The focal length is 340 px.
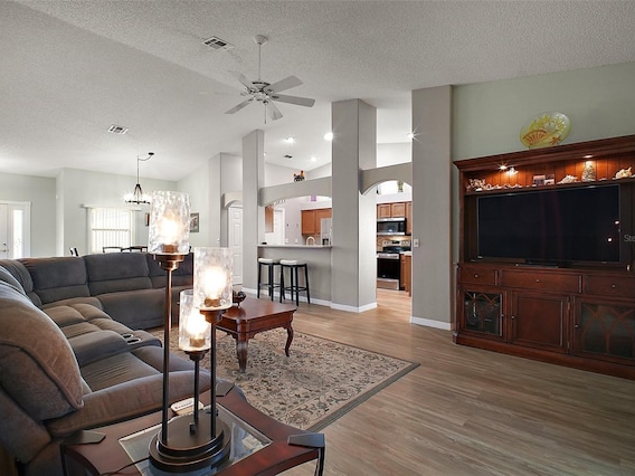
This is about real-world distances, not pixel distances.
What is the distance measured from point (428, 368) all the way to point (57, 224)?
31.9 feet

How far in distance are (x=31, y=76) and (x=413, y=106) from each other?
5356 millimetres

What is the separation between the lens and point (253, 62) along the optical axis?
4263 mm

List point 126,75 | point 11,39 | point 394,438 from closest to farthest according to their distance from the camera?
1. point 394,438
2. point 11,39
3. point 126,75

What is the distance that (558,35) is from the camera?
129 inches

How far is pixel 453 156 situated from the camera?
181 inches

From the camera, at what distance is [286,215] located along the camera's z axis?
387 inches

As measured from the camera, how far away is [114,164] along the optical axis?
8.36 metres

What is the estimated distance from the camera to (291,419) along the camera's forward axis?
2313 millimetres

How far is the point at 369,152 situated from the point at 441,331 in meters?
3.06

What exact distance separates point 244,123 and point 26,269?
4.41m

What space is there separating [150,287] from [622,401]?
5171 millimetres

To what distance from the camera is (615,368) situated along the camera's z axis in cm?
309

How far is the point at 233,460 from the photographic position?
1.07 meters

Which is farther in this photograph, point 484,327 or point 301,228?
point 301,228

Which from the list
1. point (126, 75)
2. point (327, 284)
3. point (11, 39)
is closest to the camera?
point (11, 39)

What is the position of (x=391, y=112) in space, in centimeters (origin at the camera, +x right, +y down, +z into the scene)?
(132, -225, 606)

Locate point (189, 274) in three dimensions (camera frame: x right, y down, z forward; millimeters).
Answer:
(-2005, 567, 5172)

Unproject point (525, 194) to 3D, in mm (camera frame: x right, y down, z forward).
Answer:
(2272, -471, 3749)

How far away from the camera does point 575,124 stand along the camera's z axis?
149 inches

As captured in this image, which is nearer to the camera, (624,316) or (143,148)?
(624,316)

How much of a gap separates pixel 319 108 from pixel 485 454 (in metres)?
5.45

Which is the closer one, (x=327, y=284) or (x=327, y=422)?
(x=327, y=422)
